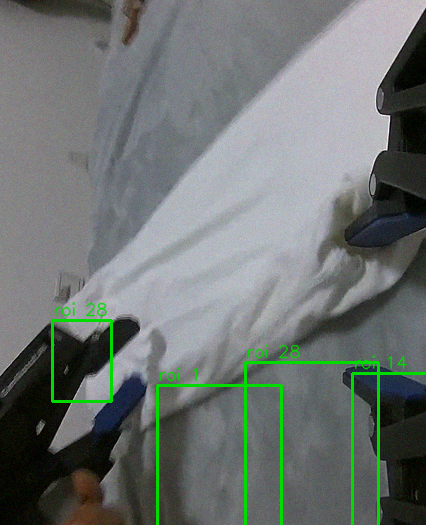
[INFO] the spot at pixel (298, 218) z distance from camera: 0.19 m
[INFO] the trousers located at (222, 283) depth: 0.23 m
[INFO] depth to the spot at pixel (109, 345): 0.23 m
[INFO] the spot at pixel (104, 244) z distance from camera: 0.40 m
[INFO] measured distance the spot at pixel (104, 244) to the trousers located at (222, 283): 0.21 m
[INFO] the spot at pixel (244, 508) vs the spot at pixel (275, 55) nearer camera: The spot at pixel (244, 508)
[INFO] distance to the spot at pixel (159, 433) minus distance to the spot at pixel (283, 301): 0.08 m
